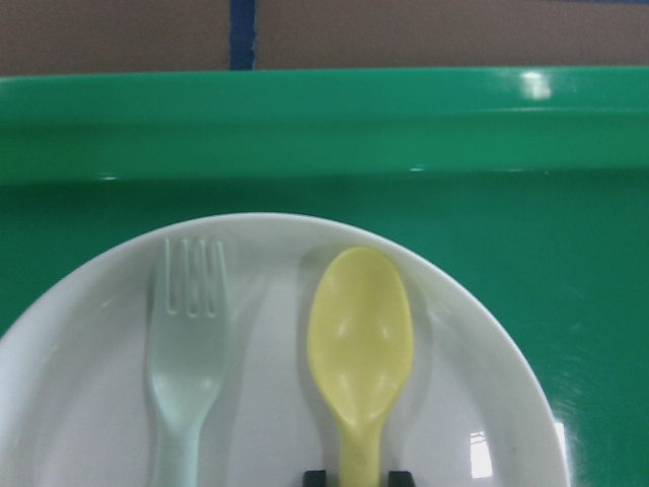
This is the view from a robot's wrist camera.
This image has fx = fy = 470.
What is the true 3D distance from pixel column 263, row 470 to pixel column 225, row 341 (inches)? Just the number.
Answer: 1.7
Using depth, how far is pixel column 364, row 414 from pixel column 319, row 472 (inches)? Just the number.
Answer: 1.0
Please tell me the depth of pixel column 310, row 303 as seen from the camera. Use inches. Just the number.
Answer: 6.2
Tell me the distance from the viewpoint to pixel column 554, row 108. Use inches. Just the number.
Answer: 5.4
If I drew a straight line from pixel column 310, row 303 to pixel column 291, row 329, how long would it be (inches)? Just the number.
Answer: 0.4
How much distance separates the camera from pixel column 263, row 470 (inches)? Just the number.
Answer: 6.0
